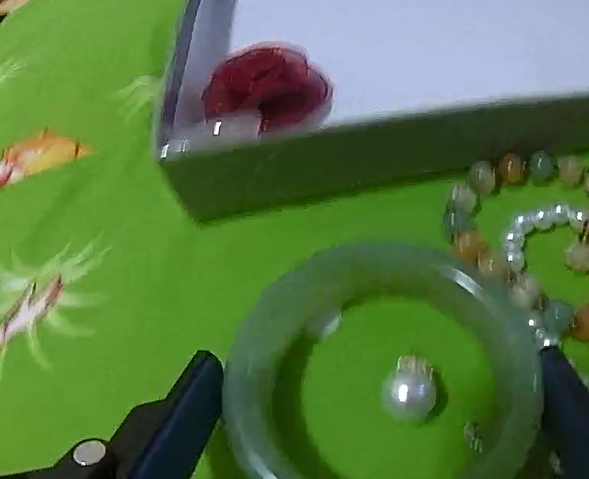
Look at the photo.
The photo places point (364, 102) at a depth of 7 inches.
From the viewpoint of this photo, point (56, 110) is 9 inches away.
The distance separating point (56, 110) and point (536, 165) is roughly 9 inches.
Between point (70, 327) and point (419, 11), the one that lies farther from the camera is point (419, 11).
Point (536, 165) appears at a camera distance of 6 inches.
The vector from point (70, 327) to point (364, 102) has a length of 5 inches.
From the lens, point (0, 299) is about 6 inches away.
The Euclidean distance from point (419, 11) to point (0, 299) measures 9 inches.
